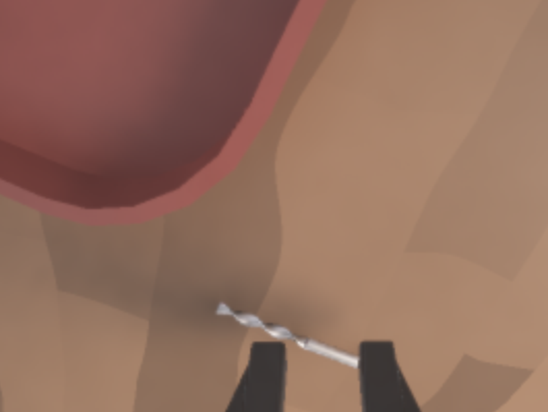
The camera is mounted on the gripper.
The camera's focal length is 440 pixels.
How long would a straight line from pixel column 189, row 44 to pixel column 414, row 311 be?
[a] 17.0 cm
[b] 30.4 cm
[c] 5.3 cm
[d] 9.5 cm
d

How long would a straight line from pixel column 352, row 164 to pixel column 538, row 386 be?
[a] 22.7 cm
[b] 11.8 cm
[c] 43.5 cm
b

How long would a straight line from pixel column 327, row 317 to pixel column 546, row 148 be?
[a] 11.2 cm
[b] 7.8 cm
b

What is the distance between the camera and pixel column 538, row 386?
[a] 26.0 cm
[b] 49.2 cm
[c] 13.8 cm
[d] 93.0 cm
c

